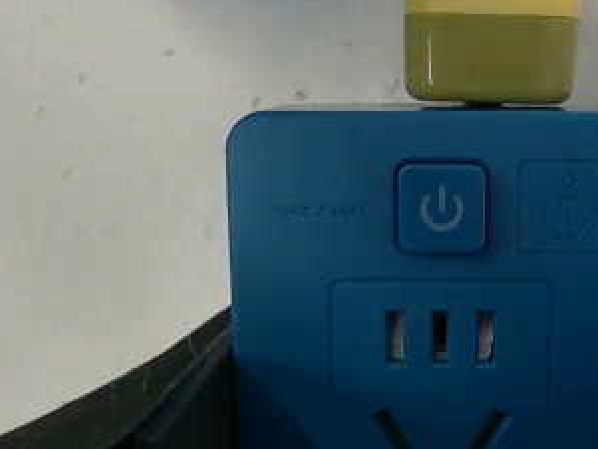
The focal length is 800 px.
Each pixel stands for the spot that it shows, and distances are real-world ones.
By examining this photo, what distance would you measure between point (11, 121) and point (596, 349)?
239 millimetres

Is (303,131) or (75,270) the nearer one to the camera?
(303,131)

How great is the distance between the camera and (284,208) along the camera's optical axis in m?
0.110

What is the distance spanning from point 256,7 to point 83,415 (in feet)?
0.543

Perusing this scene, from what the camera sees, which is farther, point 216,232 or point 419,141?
point 216,232

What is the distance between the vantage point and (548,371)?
106mm

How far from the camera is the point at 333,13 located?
0.732 ft

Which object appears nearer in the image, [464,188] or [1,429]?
[464,188]

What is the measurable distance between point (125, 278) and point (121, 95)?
0.191ft

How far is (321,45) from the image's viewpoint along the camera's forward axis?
8.87 inches

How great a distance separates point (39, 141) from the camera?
285mm

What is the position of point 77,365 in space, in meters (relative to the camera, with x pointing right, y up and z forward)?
(-0.071, -0.046, 0.277)

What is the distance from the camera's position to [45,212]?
28.4 cm

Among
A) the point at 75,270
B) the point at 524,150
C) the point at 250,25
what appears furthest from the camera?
the point at 75,270

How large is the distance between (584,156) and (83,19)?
0.691 ft

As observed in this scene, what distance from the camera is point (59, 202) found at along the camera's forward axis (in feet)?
0.921

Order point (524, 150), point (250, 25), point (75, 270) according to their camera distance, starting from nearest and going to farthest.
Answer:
point (524, 150), point (250, 25), point (75, 270)

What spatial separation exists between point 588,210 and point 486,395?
0.096 feet

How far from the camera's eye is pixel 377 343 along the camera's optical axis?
0.359ft

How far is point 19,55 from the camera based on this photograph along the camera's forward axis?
290mm

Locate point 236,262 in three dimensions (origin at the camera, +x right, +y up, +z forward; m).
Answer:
(-0.008, -0.005, 0.112)

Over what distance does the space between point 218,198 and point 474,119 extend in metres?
0.148

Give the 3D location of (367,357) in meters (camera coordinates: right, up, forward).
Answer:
(0.010, -0.018, 0.110)
